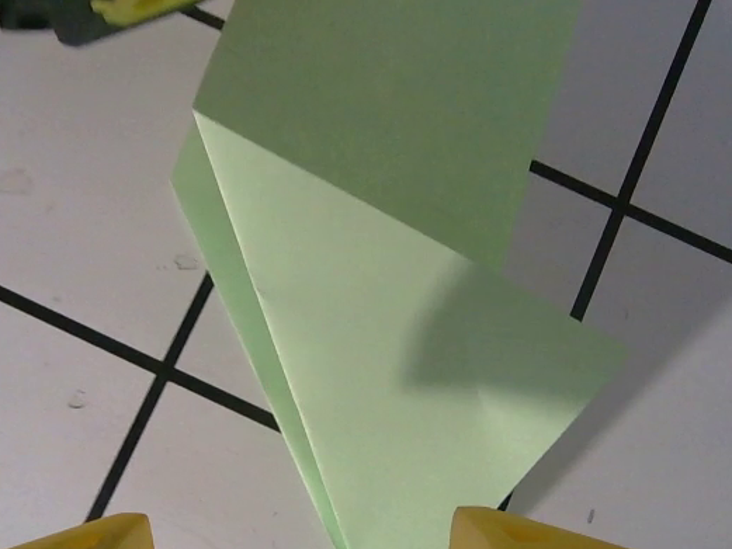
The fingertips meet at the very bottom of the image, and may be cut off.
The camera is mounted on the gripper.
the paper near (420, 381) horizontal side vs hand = right
